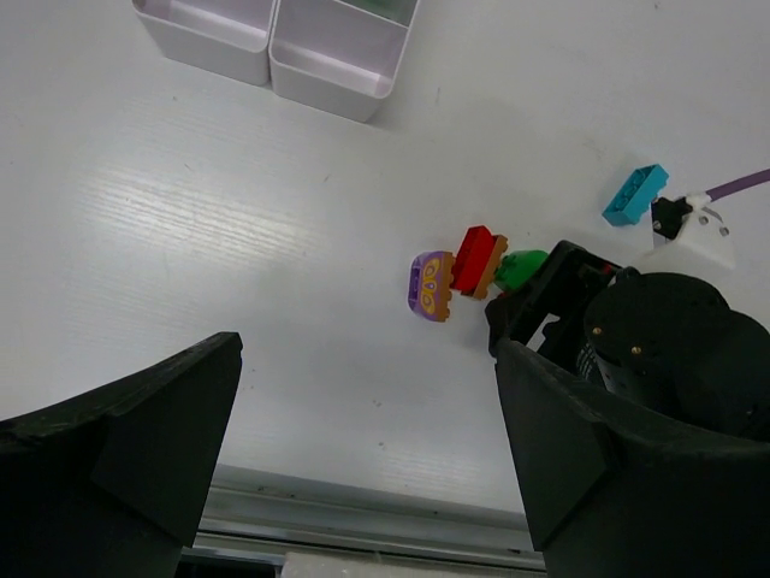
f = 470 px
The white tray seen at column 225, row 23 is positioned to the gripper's left.
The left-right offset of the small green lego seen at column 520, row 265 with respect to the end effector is 13.0 centimeters to the right.
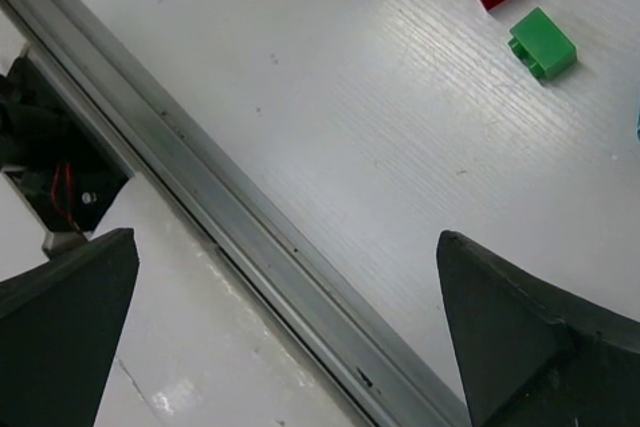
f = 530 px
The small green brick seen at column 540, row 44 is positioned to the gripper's right.
